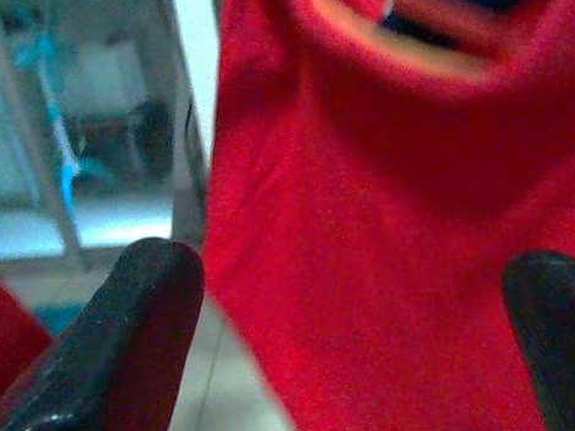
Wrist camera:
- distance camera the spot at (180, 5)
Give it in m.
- 0.781 metres.
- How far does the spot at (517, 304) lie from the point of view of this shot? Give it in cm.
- About 9.5 centimetres.
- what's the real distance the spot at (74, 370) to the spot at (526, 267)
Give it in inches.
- It comes to 3.1 inches.
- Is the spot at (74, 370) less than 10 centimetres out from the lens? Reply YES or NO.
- YES.
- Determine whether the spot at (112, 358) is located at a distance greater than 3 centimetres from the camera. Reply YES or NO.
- YES.
